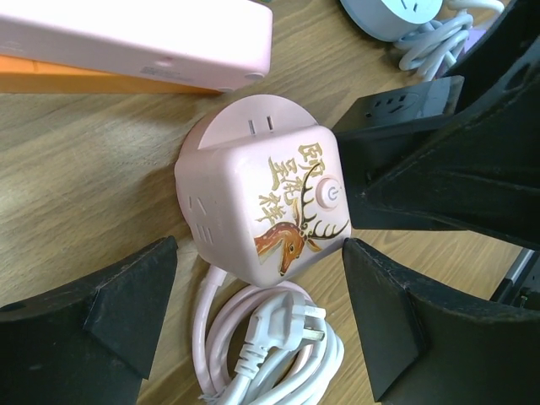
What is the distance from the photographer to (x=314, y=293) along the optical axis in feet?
0.833

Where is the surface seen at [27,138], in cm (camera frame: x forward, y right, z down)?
(15.2, -11.4, -3.2)

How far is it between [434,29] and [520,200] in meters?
0.211

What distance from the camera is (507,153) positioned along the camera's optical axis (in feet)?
0.373

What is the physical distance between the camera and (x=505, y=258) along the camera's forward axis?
1.441 feet

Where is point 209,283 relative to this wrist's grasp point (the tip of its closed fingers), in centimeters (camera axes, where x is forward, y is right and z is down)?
(4.1, -3.0, 2.8)

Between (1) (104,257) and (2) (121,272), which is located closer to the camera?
(2) (121,272)

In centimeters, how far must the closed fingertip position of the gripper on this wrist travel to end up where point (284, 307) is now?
4.1

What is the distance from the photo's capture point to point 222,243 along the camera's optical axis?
0.133m

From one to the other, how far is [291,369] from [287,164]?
130mm

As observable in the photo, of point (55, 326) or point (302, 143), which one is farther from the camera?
point (302, 143)

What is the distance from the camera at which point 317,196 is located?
13.4cm

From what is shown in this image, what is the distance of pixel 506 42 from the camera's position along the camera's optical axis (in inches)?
5.95

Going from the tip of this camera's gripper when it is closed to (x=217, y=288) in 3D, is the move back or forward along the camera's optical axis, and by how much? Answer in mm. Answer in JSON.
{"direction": "forward", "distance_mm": 44}

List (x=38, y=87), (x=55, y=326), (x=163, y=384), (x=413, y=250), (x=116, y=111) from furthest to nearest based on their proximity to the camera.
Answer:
(x=413, y=250)
(x=163, y=384)
(x=116, y=111)
(x=38, y=87)
(x=55, y=326)

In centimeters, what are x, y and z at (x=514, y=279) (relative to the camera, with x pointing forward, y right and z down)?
(44.9, 33.3, 10.0)

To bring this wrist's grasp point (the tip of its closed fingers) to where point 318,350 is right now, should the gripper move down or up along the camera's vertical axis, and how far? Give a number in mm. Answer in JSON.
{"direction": "down", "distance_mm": 61}

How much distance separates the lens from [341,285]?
270 mm

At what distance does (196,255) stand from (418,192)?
129mm

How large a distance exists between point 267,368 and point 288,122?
13.9 cm

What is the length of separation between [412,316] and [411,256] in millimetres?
263

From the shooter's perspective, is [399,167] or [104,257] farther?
[104,257]

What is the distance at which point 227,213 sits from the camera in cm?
12.0

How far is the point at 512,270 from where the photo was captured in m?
0.450

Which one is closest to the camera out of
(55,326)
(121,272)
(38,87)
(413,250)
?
(55,326)

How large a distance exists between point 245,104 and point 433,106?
0.308 feet

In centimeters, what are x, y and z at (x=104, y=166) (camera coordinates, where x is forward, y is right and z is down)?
(17.0, -8.7, -2.1)
